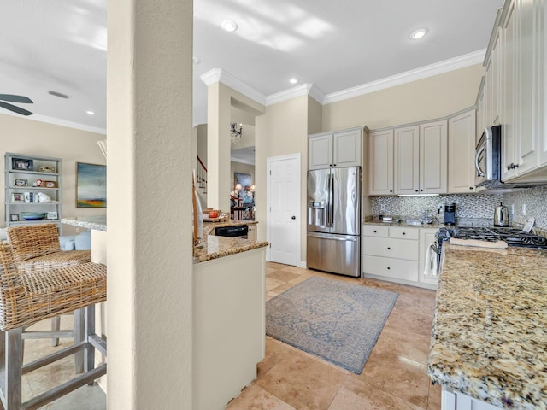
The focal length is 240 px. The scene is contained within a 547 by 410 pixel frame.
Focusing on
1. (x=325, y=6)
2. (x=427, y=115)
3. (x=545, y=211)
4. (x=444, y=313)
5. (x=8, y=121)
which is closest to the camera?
(x=444, y=313)

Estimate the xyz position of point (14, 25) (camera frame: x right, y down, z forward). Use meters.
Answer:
(-2.92, -2.03, 2.68)

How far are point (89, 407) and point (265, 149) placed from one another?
424 centimetres

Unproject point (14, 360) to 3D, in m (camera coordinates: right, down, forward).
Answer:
(-1.10, 0.66, 1.01)

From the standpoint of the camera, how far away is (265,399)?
1439 mm

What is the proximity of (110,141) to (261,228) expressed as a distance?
4011 millimetres

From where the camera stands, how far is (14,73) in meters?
3.66

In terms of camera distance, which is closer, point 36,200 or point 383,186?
point 383,186

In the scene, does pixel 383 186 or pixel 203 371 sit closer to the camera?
pixel 203 371

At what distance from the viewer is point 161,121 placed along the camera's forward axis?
94cm

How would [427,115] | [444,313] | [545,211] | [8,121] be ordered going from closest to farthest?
[444,313] < [545,211] < [427,115] < [8,121]

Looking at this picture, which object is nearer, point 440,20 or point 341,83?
point 440,20

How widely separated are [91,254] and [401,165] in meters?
3.92

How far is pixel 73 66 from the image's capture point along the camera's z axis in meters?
3.51

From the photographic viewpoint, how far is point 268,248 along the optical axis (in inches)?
194

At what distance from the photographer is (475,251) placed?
55.7 inches

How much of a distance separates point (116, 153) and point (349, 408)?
180 centimetres

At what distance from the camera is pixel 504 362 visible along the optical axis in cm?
41

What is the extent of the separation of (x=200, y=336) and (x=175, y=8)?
1468 mm

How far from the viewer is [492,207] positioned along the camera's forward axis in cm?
324

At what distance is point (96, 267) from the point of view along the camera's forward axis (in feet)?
4.17

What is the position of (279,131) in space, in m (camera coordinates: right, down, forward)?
(0.11, -1.44, 4.62)

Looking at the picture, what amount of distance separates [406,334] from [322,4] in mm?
3310
